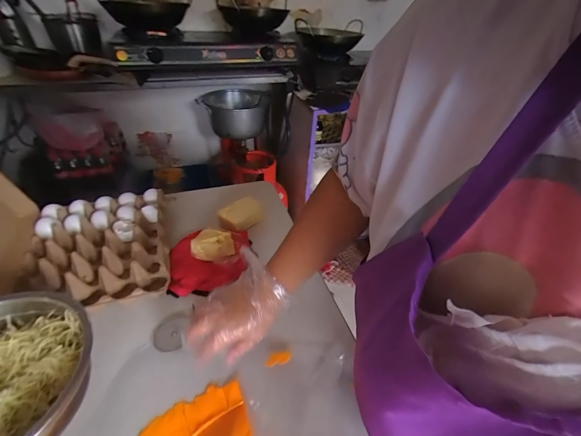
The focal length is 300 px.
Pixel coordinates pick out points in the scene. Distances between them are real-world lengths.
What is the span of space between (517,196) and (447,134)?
5.8cm

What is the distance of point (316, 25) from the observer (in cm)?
153.9

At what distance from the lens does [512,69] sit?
0.544ft

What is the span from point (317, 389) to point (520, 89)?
40.4cm

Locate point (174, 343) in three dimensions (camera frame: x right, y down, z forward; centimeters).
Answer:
(-17.9, 19.4, 45.7)

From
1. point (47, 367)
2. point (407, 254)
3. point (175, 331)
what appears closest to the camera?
point (407, 254)

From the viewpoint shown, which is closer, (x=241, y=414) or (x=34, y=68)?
(x=241, y=414)

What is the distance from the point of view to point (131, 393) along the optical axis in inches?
15.66

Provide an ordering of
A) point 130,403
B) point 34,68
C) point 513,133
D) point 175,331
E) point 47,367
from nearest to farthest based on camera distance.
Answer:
point 513,133 → point 47,367 → point 130,403 → point 175,331 → point 34,68

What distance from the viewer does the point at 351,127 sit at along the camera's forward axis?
350mm

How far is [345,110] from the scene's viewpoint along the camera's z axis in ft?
3.80

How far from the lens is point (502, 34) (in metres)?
0.17

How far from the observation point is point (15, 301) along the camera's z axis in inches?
15.41

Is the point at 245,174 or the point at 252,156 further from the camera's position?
the point at 252,156

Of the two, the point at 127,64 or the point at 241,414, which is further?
the point at 127,64

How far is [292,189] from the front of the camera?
1411 mm

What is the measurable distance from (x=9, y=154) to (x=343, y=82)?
156.0 centimetres

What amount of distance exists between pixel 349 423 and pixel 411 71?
40.7 centimetres

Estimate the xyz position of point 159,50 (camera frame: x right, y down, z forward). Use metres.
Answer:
(-0.465, -0.598, 1.056)

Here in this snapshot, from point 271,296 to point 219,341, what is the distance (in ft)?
0.28

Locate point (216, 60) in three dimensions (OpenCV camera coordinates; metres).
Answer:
(-0.286, -0.606, 1.143)

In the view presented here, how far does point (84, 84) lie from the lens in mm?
1019

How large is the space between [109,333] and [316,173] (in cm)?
104.7
